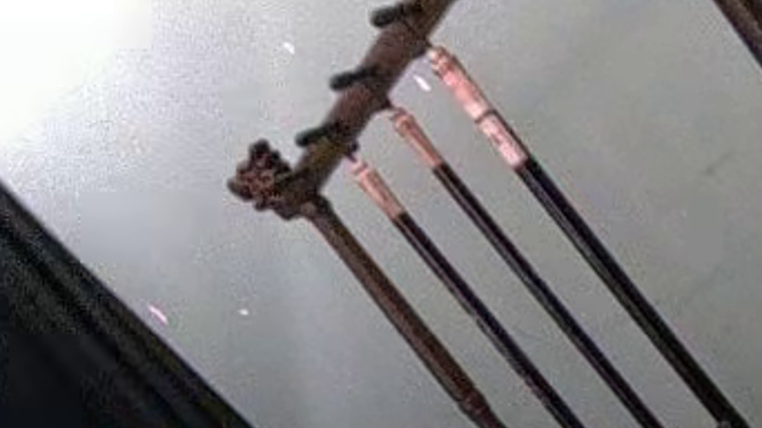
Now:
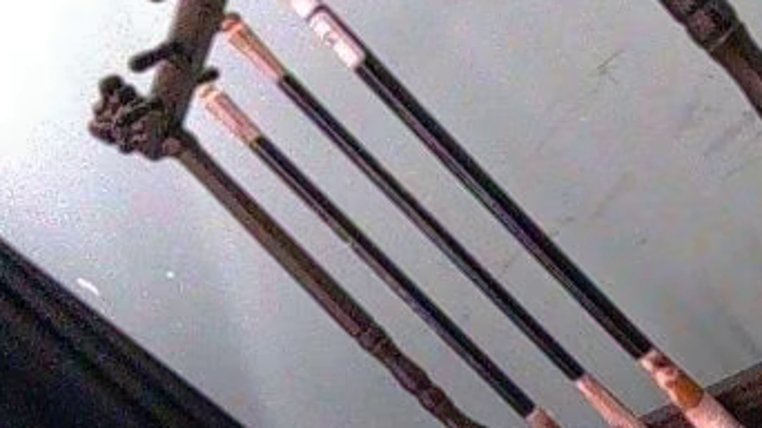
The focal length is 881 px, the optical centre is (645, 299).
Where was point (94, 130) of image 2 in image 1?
[233, 186]
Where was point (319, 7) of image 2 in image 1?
[490, 111]
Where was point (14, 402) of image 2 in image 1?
[77, 421]
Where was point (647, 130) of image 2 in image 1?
[746, 229]
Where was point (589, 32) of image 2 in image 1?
[703, 136]
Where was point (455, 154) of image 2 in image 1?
[598, 251]
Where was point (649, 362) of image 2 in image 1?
out of view
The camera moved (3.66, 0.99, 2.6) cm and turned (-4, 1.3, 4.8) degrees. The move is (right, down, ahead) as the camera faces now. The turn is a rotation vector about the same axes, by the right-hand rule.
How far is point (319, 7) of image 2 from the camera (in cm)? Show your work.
Same point in image 1: (490, 111)
Lens distortion: small
Corrected for the turn = (490, 111) rotated by (4, -1.3, -4.8) degrees = (448, 60)
Parallax in x = 448 - 319 = 129 px
Pixels from centre = 448 - 645 = -197 px
Depth = (focal length * move right - pixels from centre * move ahead) / parallax = (881 * 3.66 - (-197) * 2.6) / 129 = (3224.46 - (-512.2)) / 129 = 3736.66 / 129 = 29.0 cm
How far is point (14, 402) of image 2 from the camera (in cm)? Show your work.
Same point in image 1: (77, 421)
Lens distortion: too large to triangulate
Estimated depth ~ 92.6 cm
